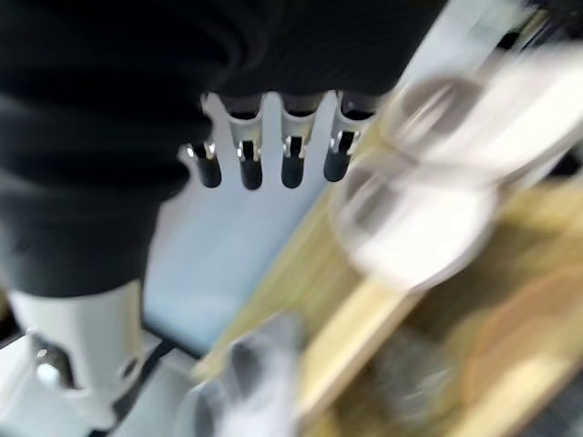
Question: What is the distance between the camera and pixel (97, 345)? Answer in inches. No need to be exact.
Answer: roughly 3 in

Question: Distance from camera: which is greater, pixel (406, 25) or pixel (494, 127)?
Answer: pixel (494, 127)

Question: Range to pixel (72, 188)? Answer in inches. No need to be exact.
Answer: roughly 2 in

